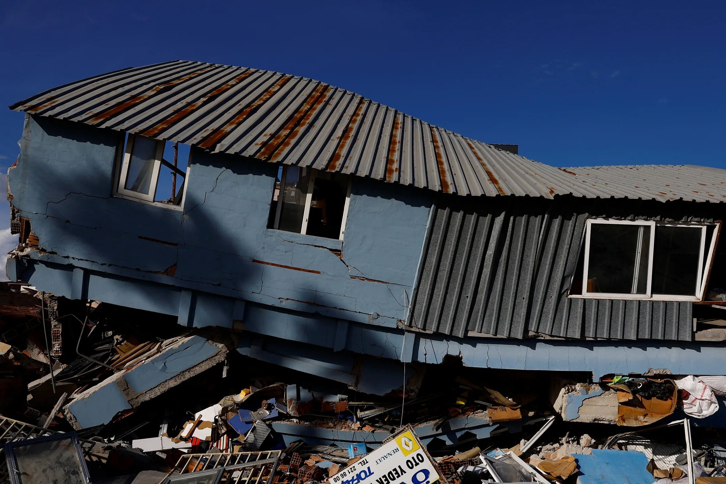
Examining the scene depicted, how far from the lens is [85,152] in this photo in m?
8.54

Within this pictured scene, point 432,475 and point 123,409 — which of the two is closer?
point 432,475

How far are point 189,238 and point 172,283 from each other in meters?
0.71

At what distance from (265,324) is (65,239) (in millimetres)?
3139

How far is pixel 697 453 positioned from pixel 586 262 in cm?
369

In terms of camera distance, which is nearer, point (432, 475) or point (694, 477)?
point (432, 475)

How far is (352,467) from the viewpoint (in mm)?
6566

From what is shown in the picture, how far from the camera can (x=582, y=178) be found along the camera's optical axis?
9347 millimetres

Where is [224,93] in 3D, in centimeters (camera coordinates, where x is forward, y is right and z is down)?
(1021, -242, -262)

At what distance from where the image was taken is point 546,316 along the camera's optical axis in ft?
27.4

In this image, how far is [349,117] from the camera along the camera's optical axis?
10.5 meters

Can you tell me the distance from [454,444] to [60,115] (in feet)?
25.7

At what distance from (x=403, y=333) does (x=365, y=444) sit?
2.02 meters

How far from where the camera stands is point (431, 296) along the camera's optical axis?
8382mm

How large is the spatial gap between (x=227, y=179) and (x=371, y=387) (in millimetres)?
3890

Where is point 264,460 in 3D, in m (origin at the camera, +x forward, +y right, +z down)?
(7.55, -1.31, 2.96)

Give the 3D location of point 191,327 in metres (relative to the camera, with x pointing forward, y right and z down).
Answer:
(8.71, -2.60, 1.31)

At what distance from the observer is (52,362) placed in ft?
34.6

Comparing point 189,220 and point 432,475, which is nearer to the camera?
point 432,475

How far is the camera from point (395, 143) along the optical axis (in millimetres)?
9715

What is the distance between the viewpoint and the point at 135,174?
8.63 metres
